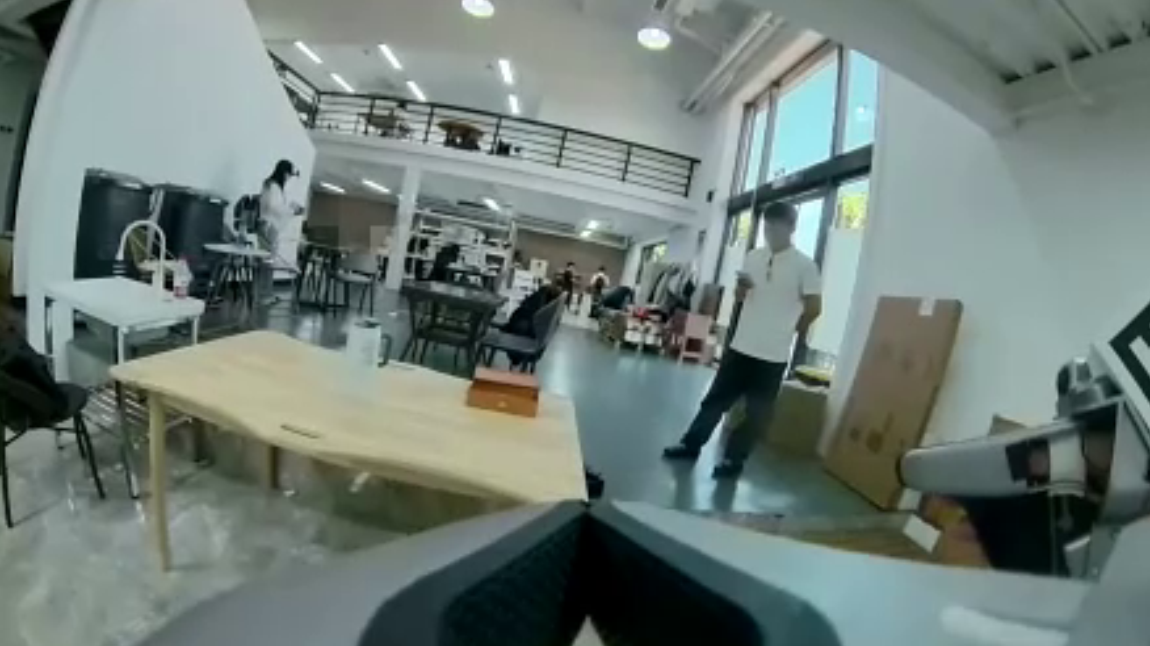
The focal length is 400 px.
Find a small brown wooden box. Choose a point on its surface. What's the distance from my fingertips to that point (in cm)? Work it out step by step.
Where the fingertips would meet: at (606, 489), depth ≈ 11.0 cm
Small brown wooden box: at (505, 392), depth ≈ 134.9 cm
Ahead = object depth − fingertip depth = 134.9 − 11.0 = 123.9 cm
Right of the fingertips ≈ -26.5 cm
Down from the fingertips ≈ 24.6 cm
Distance = √(ahead² + right² + down²) = √(123.9² + (-26.5)² + 24.6²) = 129.1 cm
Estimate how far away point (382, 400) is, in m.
1.108
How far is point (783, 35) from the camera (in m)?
4.215
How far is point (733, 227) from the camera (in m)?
5.840
